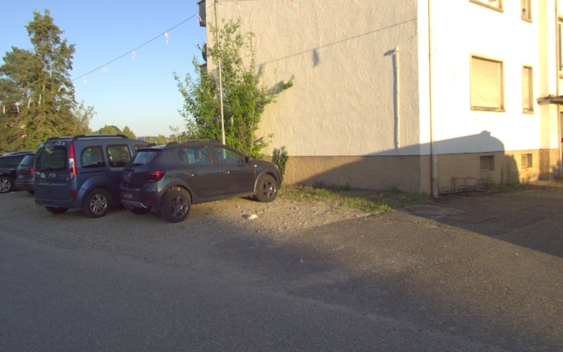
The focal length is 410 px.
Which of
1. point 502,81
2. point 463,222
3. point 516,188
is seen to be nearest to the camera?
point 463,222

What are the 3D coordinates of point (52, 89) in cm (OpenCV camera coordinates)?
(-3002, -1100, 5111)

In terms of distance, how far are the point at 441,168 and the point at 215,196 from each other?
537cm

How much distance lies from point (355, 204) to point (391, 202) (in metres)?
0.73

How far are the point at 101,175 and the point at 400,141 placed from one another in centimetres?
703

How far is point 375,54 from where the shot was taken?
1053 centimetres

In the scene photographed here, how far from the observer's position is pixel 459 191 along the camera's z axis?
1045 cm

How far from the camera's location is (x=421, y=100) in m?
9.68

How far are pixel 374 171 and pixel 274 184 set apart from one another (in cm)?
268

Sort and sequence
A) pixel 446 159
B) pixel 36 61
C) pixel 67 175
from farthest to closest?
pixel 36 61
pixel 446 159
pixel 67 175

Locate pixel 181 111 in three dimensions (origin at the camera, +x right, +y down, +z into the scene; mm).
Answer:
(-3509, -2202, 14089)

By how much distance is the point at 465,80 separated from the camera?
1083cm

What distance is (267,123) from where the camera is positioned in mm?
14054

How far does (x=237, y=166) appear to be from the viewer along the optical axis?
932 centimetres

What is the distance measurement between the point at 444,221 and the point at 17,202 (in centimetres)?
1205

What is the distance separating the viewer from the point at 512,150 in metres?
12.6

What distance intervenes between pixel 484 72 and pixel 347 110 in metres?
3.89

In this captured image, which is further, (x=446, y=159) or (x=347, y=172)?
(x=347, y=172)

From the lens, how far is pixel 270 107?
13903mm

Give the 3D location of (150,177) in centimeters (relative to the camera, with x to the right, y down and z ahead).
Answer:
(-262, 3, 807)

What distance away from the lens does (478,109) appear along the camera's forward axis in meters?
11.3

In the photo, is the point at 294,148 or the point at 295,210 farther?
the point at 294,148

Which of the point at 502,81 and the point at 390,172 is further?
the point at 502,81
